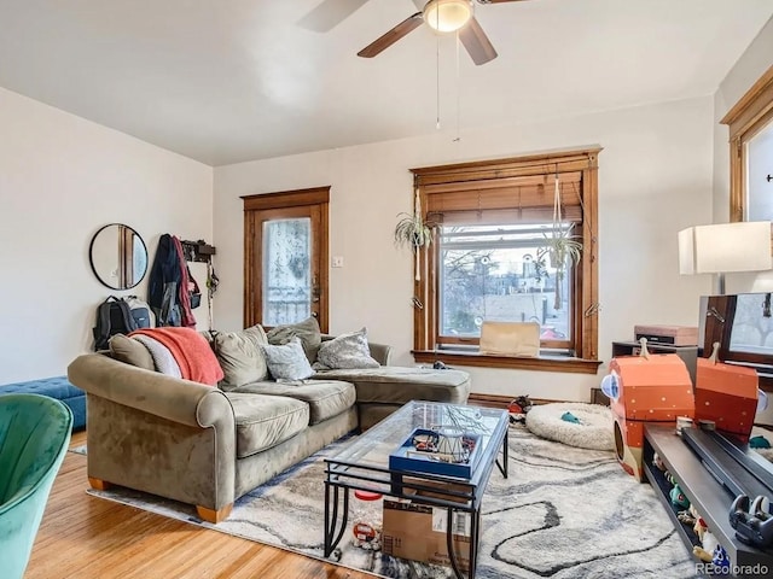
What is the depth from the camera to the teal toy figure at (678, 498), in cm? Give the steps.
Edge pixels: (673, 485), (687, 509)
Physical size across the line of sight ≈ 12.3 cm
Apparent size = √((687 − 673)² + (509 − 485)²) = 28 px
Focal length ≈ 430 px
Distance from the camera = focal length × physical size ÷ apparent size = 430 × 12.3 ÷ 28 = 188.9 cm
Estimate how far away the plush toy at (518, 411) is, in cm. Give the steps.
Edge pixels: (521, 395), (521, 423)
Physical size across the line of sight ≈ 23.7 cm
Apparent size = 423 − 395 = 28 px
Distance from the camera = focal length × physical size ÷ apparent size = 430 × 23.7 ÷ 28 = 364.0 cm
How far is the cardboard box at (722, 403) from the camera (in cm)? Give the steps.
Edge pixels: (727, 363), (728, 433)
Physical size across the line of sight ≈ 32.9 cm
Apparent size = √((728 − 727)² + (433 − 363)²) = 70 px
Distance from the camera = focal length × physical size ÷ apparent size = 430 × 32.9 ÷ 70 = 202.1 cm
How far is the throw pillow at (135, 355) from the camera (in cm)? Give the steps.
Edge pixels: (108, 344), (153, 360)
Physical size across the line of sight ≈ 25.1 cm
Apparent size = √((153 − 108)² + (360 − 344)²) = 48 px
Distance from the camera = focal length × physical size ÷ apparent size = 430 × 25.1 ÷ 48 = 224.9 cm
